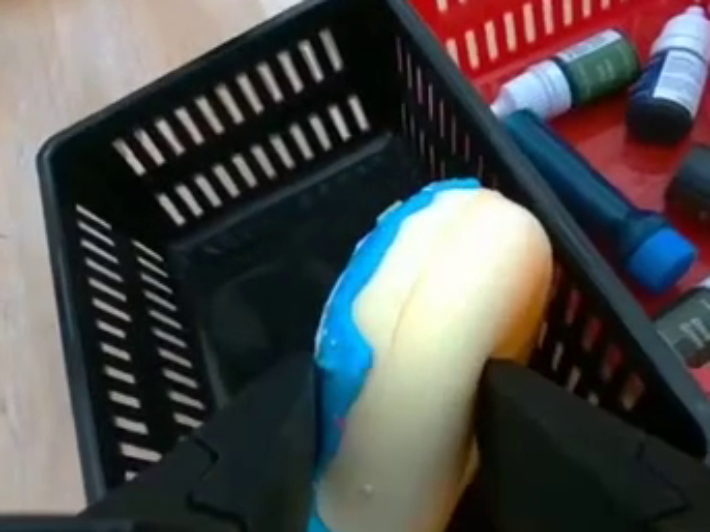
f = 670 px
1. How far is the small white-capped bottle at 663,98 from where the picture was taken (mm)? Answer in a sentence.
Measured from the camera, the small white-capped bottle at 663,98 is 193mm away.
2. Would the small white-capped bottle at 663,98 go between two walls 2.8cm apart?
Yes
